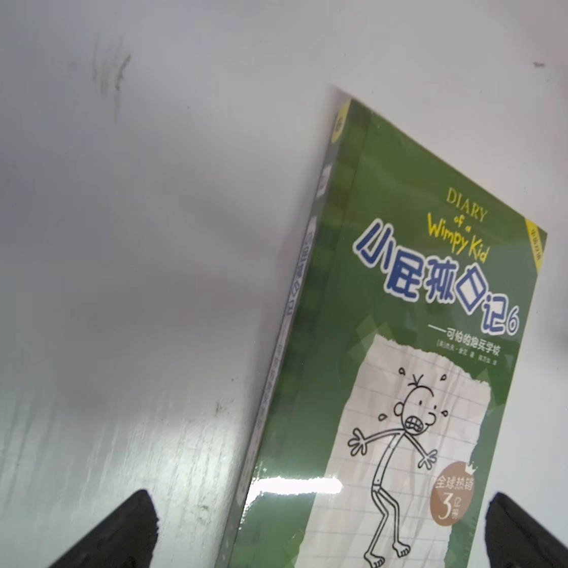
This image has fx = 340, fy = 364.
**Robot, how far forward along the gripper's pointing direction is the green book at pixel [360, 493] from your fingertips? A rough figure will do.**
5 cm

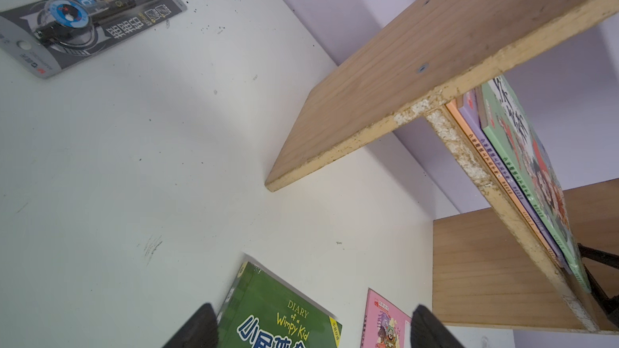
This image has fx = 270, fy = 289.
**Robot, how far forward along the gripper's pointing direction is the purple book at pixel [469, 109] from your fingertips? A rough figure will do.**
13 cm

